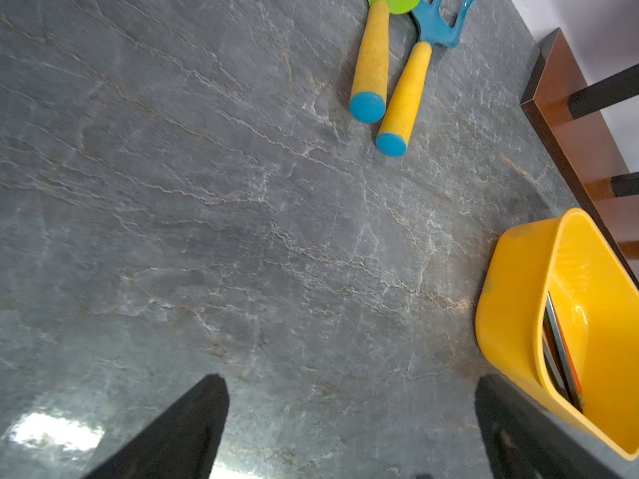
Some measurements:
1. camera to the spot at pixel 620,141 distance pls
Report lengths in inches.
15.6 in
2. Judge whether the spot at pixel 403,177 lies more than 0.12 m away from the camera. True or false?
true
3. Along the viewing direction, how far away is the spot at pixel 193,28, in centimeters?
16.8 cm
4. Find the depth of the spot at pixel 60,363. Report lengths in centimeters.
13.7 cm
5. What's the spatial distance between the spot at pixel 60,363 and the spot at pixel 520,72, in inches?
19.0 in
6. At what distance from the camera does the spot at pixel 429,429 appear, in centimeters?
21.9 cm
